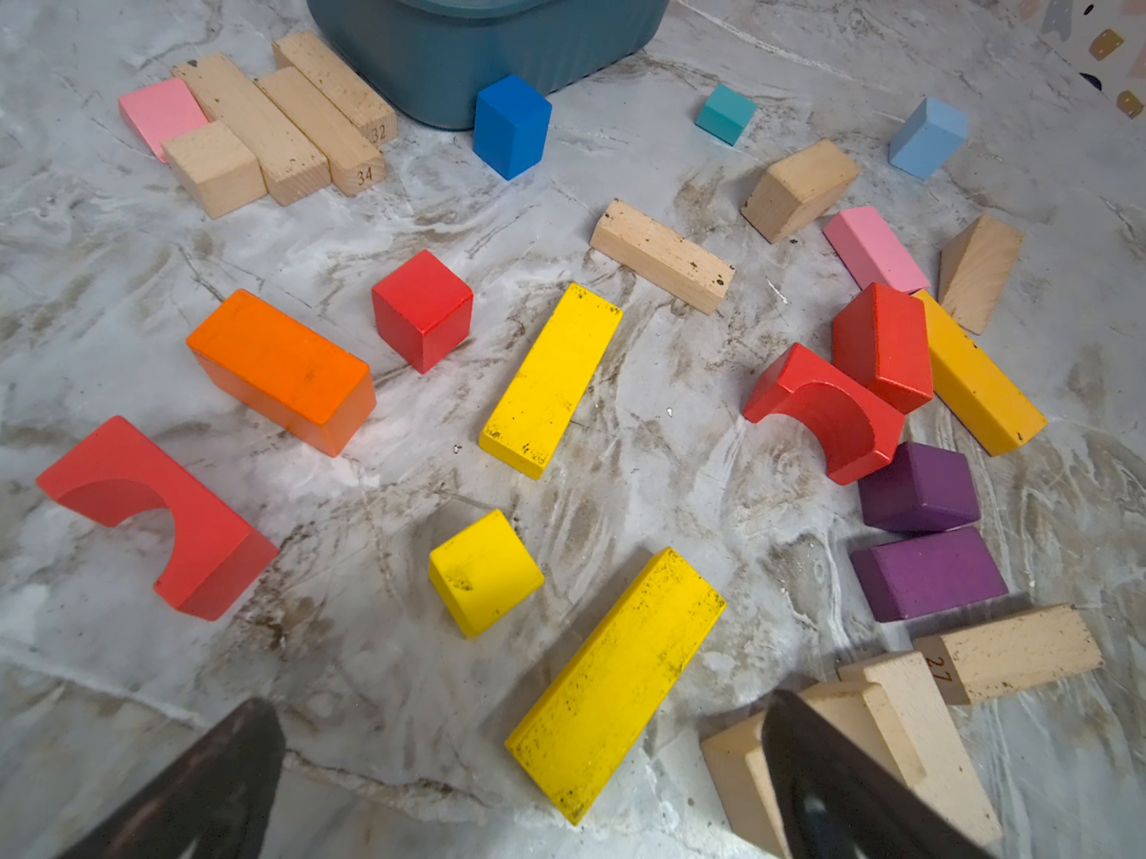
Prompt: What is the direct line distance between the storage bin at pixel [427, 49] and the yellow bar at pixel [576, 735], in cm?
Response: 27.6 cm

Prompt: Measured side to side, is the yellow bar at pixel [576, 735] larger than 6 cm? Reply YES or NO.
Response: NO

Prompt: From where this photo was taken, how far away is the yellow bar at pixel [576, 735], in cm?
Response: 15.2 cm

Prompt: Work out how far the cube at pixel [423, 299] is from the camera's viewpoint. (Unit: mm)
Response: 188 mm

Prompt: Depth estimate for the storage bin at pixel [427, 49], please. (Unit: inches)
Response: 8.9 in

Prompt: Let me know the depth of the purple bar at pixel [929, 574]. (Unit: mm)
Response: 200 mm

